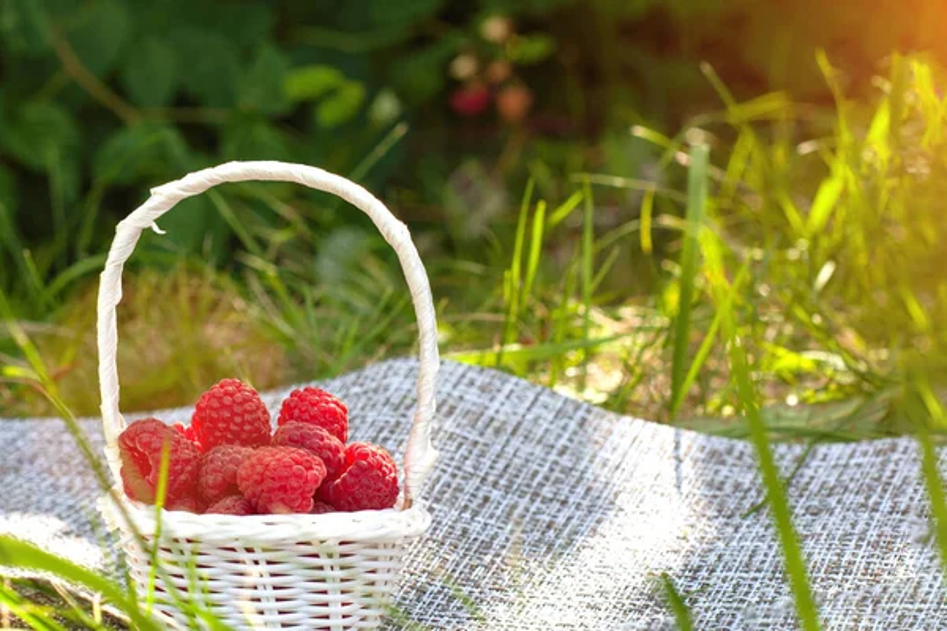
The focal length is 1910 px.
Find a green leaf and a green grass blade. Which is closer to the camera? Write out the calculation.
Green leaf: pixel (141, 155), depth ≈ 98.5 cm
Green grass blade: pixel (771, 481), depth ≈ 40.5 cm
Compare the depths: 40.5 < 98.5
Closer to the camera: green grass blade
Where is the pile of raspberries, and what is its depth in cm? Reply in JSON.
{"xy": [258, 458], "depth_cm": 49.3}
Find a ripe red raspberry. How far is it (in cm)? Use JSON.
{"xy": [280, 480], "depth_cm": 49.0}
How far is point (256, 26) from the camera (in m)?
1.057
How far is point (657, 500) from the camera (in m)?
0.616
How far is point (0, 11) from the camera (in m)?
0.947
